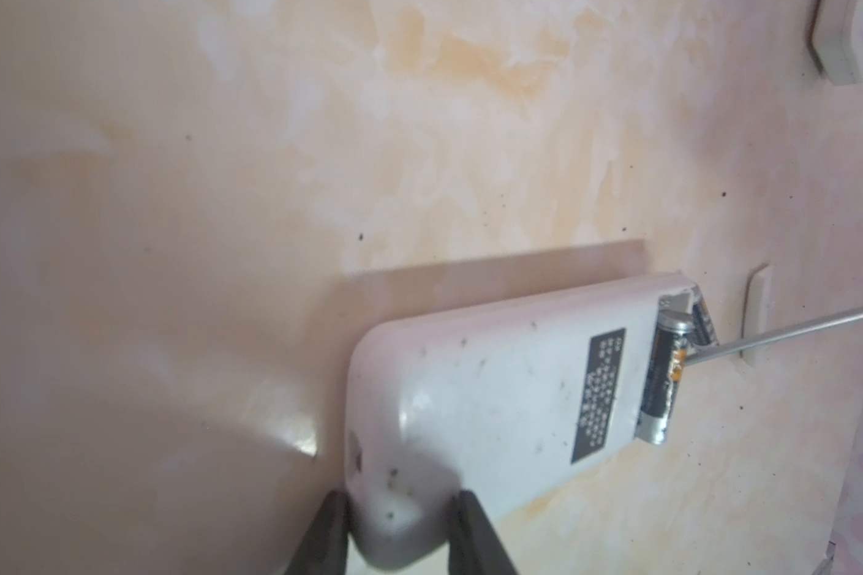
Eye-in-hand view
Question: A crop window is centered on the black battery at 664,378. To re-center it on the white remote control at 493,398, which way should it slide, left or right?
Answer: left

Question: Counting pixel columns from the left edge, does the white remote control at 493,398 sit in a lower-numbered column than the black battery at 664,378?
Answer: yes

